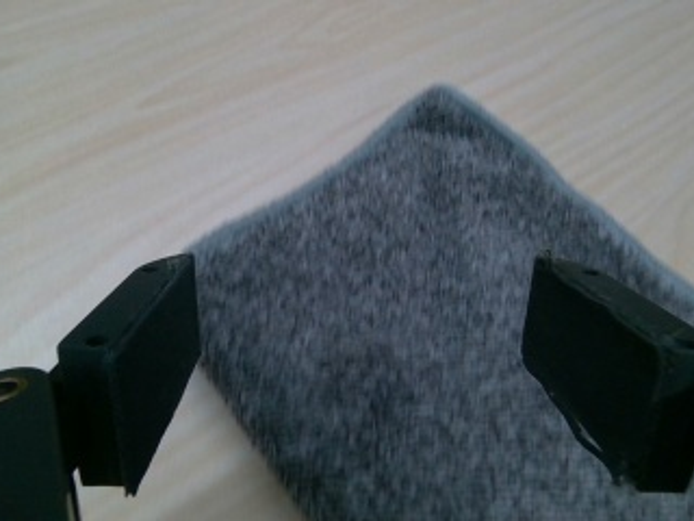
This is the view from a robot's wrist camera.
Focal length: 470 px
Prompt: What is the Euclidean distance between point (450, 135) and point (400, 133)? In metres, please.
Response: 0.021 metres

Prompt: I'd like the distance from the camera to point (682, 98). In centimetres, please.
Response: 23.1 centimetres

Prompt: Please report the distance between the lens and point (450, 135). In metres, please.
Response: 0.202 metres

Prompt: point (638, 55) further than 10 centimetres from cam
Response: yes

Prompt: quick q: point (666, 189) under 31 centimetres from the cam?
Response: yes

